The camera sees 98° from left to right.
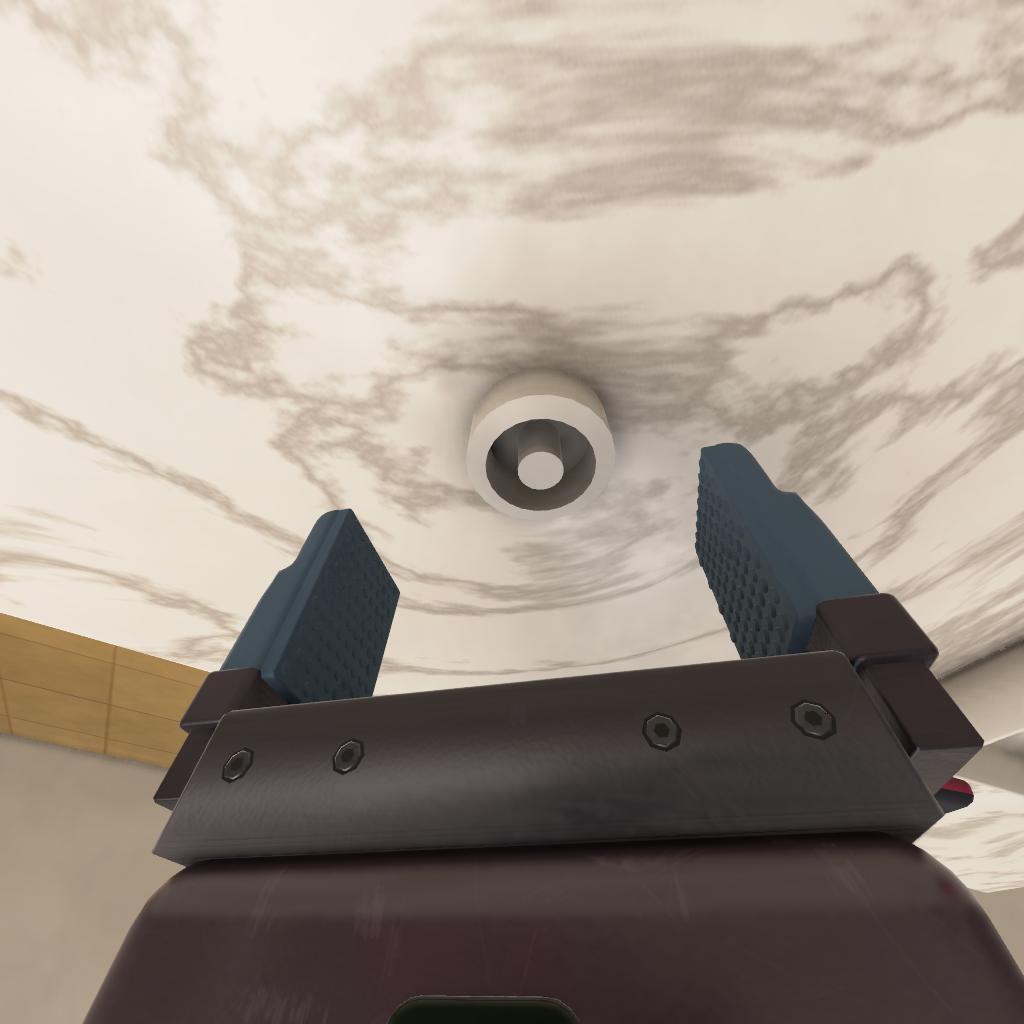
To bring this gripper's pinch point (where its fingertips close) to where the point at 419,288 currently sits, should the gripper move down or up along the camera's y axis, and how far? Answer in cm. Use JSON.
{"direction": "up", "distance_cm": 8.6}

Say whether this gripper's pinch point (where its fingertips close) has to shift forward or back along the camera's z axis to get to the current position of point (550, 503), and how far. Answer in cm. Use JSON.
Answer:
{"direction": "forward", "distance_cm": 6.3}

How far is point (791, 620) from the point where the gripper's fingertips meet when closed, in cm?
7.1

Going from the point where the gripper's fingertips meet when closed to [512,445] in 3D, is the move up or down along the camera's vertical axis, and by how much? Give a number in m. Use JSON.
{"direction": "up", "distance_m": 0.035}

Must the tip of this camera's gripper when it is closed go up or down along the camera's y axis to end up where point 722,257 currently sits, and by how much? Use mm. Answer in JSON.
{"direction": "up", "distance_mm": 93}

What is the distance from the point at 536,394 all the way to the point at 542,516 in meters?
0.06

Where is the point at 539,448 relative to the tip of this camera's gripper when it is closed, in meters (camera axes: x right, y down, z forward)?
(0.006, -0.030, 0.041)

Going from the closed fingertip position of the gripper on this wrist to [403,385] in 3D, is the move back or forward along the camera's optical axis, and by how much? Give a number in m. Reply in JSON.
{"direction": "forward", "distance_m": 0.055}

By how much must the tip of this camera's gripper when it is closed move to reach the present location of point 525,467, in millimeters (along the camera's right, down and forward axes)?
(0, -23, 44)

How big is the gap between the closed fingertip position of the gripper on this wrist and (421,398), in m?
0.09

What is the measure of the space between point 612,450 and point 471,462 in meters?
0.06

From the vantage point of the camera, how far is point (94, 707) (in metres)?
1.90

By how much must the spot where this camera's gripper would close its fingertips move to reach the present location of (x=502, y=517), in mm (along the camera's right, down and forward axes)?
(-10, -2, 100)

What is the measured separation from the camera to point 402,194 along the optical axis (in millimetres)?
144

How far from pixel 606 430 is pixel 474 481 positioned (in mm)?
57

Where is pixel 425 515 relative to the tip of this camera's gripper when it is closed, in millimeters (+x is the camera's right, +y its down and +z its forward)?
(-50, -3, 100)

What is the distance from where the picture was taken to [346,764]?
0.06 metres

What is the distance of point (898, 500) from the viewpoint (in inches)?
8.64

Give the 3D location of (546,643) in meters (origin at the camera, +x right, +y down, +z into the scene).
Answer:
(0.023, 0.089, 0.302)

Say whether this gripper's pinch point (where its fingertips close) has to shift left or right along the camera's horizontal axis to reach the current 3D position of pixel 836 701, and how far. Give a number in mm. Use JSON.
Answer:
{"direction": "right", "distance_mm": 35}
